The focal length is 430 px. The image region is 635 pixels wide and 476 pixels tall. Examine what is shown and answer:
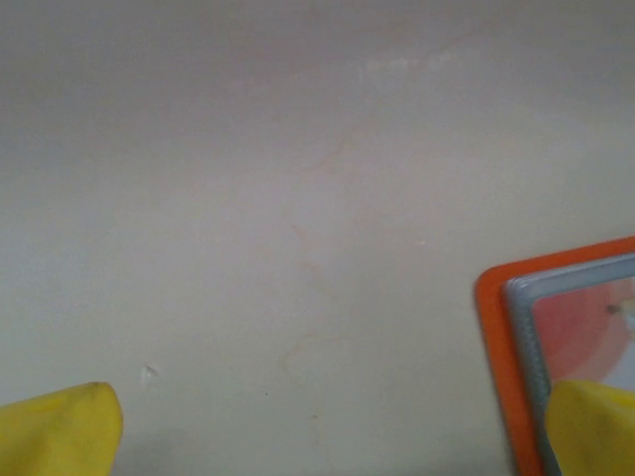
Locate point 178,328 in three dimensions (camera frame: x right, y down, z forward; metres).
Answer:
(-0.042, 0.027, 0.128)

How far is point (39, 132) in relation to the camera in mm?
137

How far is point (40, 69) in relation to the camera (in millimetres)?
139

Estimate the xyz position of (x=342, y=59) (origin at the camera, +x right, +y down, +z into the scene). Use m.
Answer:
(0.008, -0.056, 0.134)

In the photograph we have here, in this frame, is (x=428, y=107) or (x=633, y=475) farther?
(x=428, y=107)

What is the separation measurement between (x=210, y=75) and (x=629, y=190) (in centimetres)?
13.3

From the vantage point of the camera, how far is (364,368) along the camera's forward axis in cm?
12.4

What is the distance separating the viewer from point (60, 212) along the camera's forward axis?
0.13m

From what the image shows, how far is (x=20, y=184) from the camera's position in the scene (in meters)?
0.14

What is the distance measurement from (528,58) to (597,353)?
0.298 ft

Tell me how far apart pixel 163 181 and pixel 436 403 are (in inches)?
4.14

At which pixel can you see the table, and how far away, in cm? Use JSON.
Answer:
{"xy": [248, 202], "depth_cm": 13.1}

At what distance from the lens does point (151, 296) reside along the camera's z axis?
0.13 metres

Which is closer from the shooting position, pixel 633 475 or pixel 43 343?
pixel 633 475

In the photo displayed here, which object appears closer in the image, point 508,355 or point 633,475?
point 633,475

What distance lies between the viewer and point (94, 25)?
0.14 m

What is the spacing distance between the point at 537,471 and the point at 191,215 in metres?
0.12

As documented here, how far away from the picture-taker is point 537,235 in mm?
126
